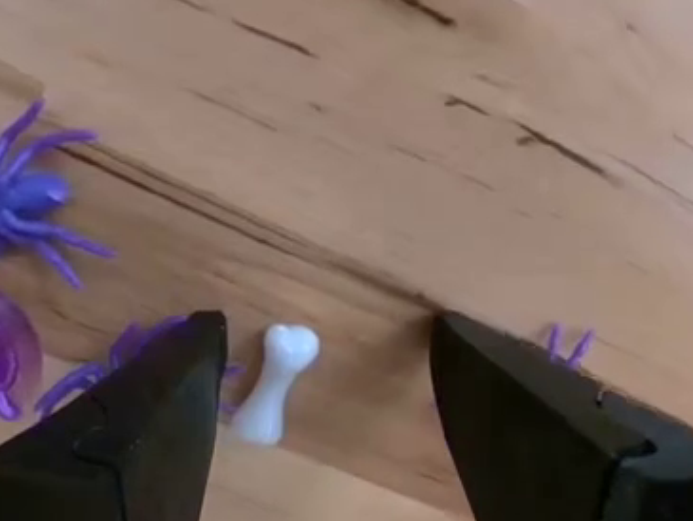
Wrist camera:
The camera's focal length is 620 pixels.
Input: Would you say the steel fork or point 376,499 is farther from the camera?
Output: no steel fork in view
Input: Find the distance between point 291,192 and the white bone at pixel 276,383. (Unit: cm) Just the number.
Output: 4
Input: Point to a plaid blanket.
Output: plaid blanket not found
